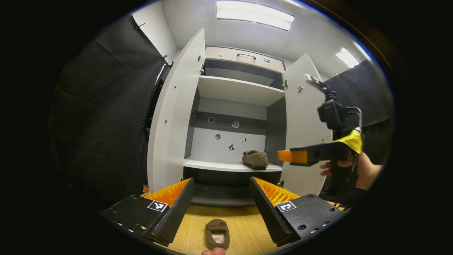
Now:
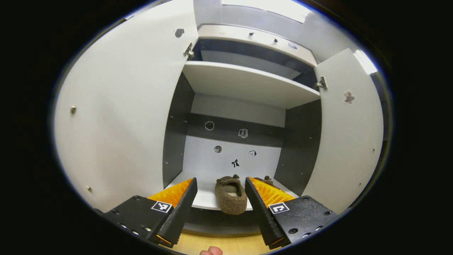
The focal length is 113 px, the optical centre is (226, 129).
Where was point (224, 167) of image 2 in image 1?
[223, 150]
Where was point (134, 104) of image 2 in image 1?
[185, 94]
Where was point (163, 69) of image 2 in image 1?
[193, 79]
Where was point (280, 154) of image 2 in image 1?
[265, 140]
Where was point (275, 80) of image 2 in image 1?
[253, 86]
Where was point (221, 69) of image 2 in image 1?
[221, 81]
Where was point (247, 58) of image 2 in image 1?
[236, 73]
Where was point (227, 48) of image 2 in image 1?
[223, 66]
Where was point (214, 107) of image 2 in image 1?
[214, 107]
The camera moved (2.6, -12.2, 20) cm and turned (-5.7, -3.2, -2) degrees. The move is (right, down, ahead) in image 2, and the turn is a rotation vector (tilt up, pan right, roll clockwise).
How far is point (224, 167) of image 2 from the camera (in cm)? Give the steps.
In image 1: (223, 150)
Lens distortion: too large to triangulate
Depth by eye ≈ 51.5 cm
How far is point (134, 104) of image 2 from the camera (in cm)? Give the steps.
In image 1: (185, 94)
Lens distortion: too large to triangulate
Depth by eye ≈ 12.3 cm
